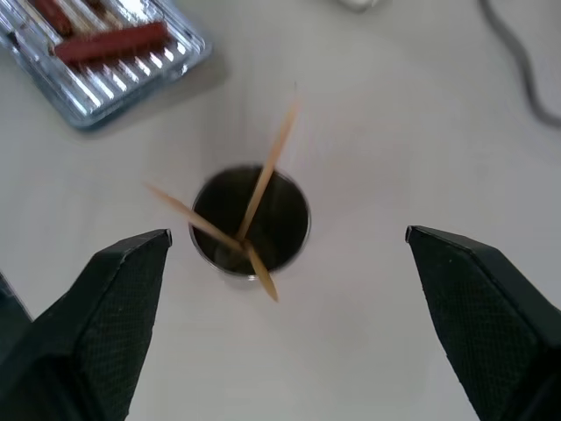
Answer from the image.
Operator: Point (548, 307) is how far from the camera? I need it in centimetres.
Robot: Point (548, 307) sits about 6.1 centimeters away.
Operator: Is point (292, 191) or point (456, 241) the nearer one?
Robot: Point (456, 241).
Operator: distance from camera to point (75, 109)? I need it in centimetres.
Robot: Roughly 30.2 centimeters from the viewpoint.
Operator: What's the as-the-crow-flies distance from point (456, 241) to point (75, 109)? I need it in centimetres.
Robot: The distance is about 32.5 centimeters.
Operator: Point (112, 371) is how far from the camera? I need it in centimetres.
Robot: It's about 6.4 centimeters away.
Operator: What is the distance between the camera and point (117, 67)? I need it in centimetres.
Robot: 32.1 centimeters or so.
